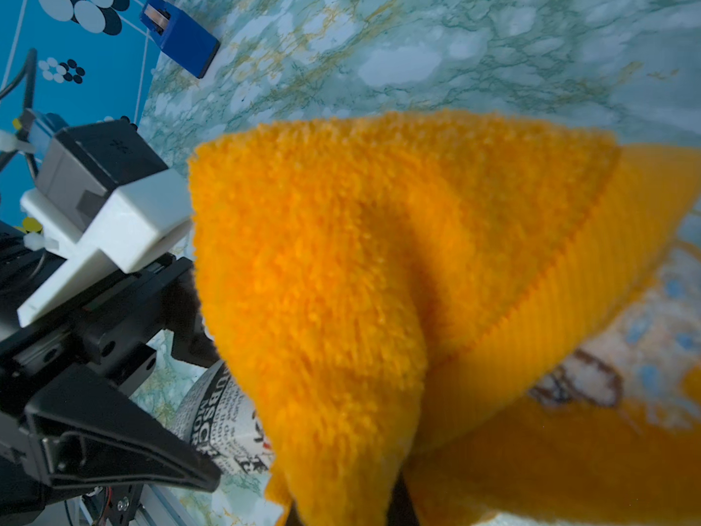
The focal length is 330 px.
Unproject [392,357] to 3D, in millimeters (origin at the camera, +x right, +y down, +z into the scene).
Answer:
(7, 15, 55)

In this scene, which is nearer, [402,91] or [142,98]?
[402,91]

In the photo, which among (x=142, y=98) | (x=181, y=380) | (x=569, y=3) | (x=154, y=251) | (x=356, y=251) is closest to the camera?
(x=356, y=251)

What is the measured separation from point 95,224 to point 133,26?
74.7cm

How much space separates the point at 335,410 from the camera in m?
0.056

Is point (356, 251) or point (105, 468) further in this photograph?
point (105, 468)

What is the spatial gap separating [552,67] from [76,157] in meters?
0.286

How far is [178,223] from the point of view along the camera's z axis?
0.413 ft

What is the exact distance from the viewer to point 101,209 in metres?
0.115

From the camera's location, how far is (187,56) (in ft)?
1.551

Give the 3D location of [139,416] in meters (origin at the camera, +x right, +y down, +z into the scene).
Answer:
(-0.091, 0.062, 0.138)

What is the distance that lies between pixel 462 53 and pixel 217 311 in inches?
11.71

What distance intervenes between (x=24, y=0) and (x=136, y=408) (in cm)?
73.3

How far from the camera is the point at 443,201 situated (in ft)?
0.180

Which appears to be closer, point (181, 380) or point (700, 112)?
point (700, 112)

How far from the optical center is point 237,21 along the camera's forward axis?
47.9 centimetres

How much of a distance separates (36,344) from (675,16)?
38.3cm

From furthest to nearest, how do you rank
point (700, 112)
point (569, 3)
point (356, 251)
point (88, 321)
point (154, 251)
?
point (569, 3), point (700, 112), point (88, 321), point (154, 251), point (356, 251)

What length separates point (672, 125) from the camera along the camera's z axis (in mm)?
199

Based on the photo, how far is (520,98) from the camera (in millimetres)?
244

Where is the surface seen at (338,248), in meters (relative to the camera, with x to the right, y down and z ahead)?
(-0.002, -0.002, 0.054)

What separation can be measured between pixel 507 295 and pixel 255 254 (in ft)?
0.142

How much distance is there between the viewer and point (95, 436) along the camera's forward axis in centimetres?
13.1
